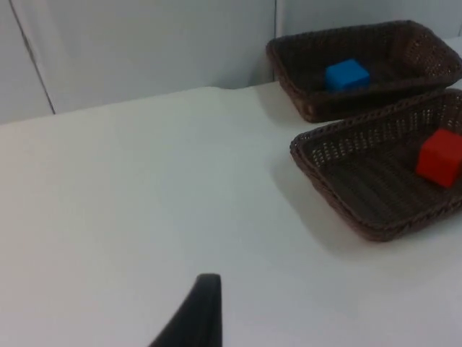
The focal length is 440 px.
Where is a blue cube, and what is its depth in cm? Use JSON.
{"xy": [347, 74], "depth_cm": 68.8}
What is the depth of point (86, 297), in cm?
49.7
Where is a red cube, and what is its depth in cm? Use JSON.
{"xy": [438, 158], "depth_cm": 56.1}
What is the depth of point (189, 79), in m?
0.778
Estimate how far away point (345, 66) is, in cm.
70.3
